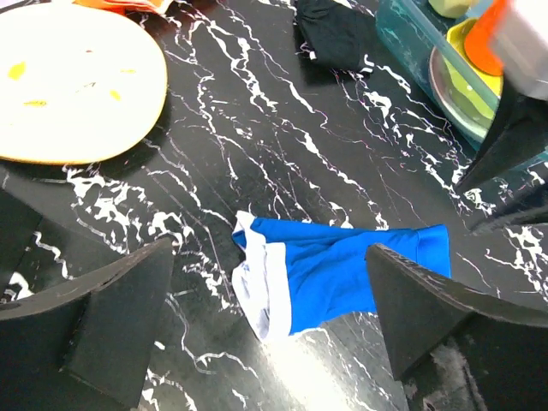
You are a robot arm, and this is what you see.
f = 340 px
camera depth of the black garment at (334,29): 434 millimeters.
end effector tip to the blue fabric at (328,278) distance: 173 millimeters.
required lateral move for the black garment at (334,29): Right.
